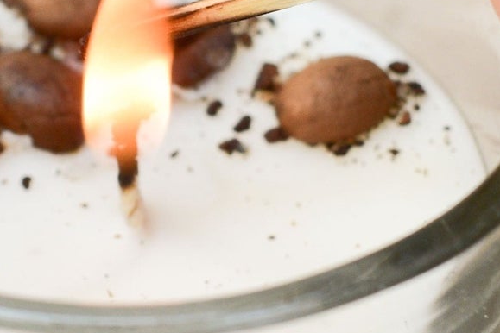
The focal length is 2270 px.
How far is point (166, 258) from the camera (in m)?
0.207
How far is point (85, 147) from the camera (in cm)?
22.3
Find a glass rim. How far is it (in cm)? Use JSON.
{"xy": [40, 310], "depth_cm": 17.3}
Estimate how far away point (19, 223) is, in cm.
21.3
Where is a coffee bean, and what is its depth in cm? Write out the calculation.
Location: (336, 100)
Edges: (276, 113), (395, 88)
Size in pixels = √((395 − 276)² + (113 − 88)²) = 122 px
Physical size ≈ 1.2 cm
Distance from the camera = focal length × physical size / size in pixels = 2270 × 1.2 / 122 = 22.3 cm
